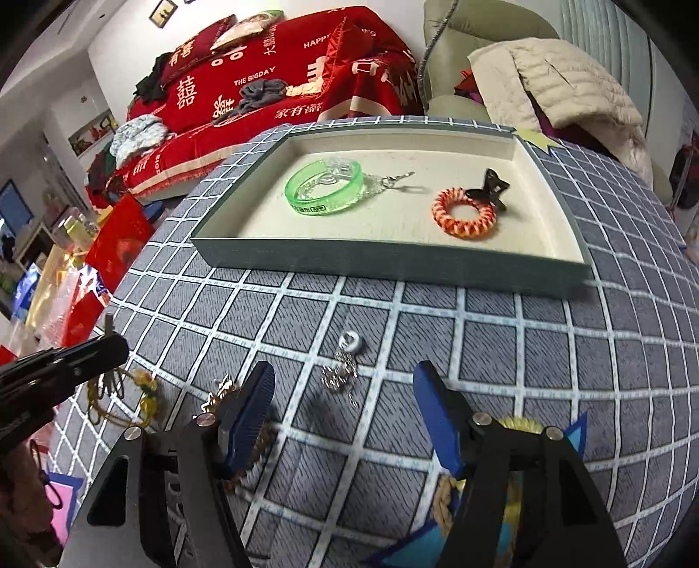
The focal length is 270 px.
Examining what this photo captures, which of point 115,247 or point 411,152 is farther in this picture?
point 115,247

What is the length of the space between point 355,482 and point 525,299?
0.145 m

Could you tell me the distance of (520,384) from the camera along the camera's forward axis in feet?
0.376

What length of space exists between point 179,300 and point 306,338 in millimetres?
128

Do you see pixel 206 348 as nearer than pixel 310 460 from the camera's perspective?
No

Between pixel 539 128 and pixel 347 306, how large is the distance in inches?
24.09

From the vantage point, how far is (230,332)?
0.560 feet

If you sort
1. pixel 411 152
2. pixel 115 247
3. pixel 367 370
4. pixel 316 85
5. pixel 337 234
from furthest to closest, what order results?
pixel 316 85, pixel 115 247, pixel 411 152, pixel 337 234, pixel 367 370

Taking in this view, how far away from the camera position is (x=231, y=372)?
15.3cm

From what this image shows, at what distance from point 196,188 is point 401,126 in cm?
29.0

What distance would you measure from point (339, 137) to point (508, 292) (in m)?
0.265

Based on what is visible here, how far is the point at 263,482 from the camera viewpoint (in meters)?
0.110

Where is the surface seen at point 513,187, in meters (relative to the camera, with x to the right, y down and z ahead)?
(0.170, -0.111, 0.211)

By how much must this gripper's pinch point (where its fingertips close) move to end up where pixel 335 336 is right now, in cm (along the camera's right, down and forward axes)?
(-0.5, -1.5, 2.6)

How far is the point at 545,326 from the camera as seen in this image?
0.422 ft

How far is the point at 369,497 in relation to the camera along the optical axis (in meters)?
0.099

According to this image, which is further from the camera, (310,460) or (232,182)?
(232,182)

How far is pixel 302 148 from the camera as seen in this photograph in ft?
1.024

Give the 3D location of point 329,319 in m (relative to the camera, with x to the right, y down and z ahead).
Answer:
(-0.008, 0.013, 0.162)

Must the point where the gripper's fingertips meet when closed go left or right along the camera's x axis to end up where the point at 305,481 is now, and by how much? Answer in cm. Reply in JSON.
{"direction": "left", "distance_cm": 1.9}

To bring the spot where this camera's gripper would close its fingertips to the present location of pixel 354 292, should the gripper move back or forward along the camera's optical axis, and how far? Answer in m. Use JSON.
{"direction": "forward", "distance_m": 0.042}

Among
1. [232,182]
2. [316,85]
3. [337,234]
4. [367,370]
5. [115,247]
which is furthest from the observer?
[316,85]

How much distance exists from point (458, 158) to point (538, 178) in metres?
0.100

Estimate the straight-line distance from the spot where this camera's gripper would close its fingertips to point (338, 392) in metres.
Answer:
0.014

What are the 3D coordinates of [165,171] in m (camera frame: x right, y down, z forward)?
(-1.015, -0.733, 1.175)

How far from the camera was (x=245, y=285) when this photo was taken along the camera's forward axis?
7.64 inches

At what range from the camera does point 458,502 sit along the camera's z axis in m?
0.088
